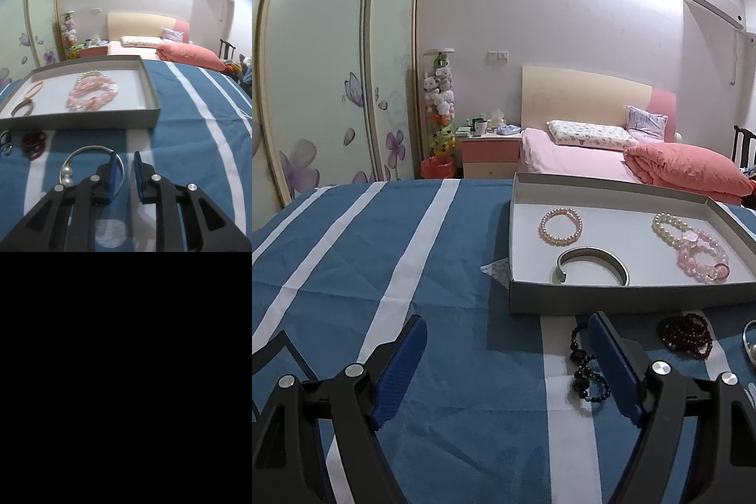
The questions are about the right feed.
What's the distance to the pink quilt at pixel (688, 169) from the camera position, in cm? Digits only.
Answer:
97.5
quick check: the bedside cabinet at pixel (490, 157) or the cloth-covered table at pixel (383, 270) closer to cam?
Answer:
cloth-covered table
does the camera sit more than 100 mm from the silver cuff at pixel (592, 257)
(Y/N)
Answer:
Y
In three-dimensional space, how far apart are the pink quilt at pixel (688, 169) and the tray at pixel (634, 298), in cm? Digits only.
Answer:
121.2
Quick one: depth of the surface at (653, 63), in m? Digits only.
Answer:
1.579
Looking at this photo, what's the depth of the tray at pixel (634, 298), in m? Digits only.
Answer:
0.171
